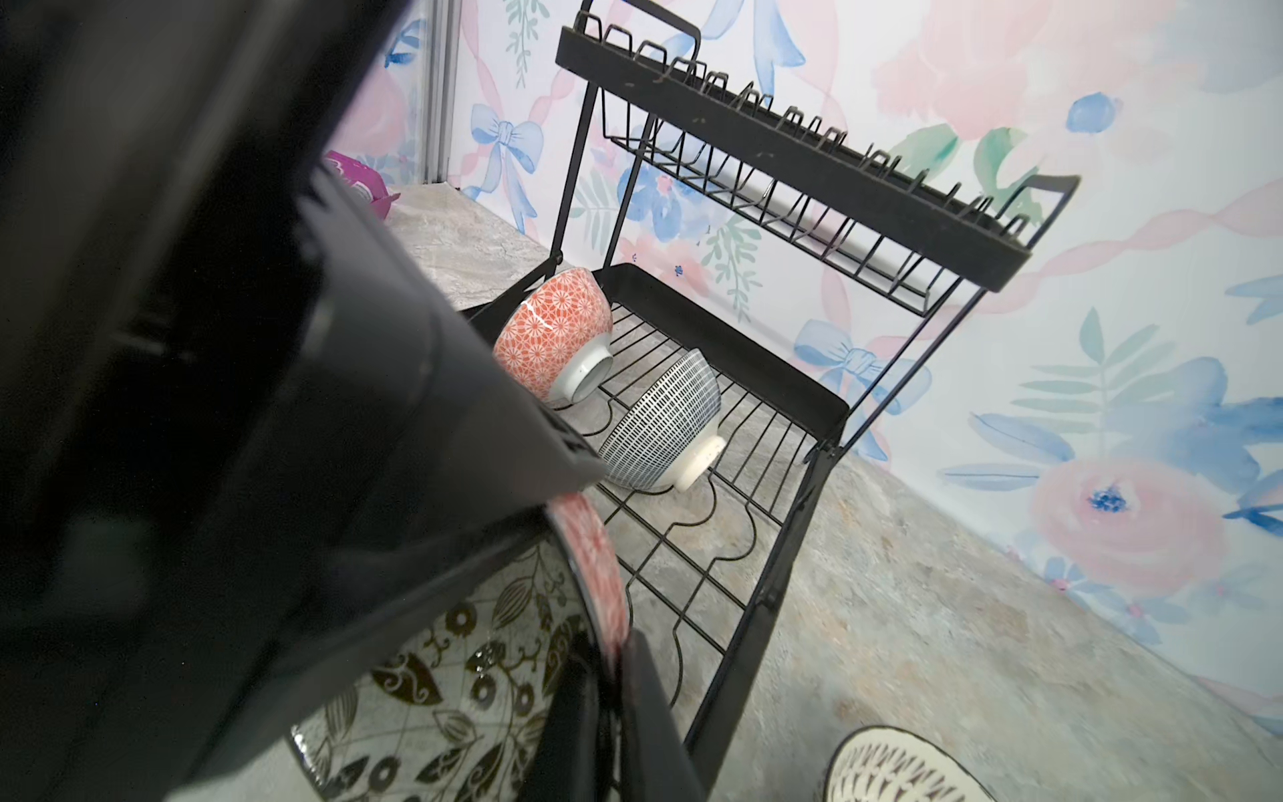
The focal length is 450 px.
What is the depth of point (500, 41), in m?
0.619
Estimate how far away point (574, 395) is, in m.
0.351
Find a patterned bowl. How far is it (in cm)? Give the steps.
Position in the image: (661, 446)
Edge pixels: (623, 485), (718, 387)
Size in pixels = √((718 - 623)² + (485 - 387)²) = 136 px
Real size ≈ 9.4 cm
Distance from the camera = focal length × real size / size in pixels = 450 × 9.4 / 136 = 31.1 cm
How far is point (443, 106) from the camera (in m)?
0.694
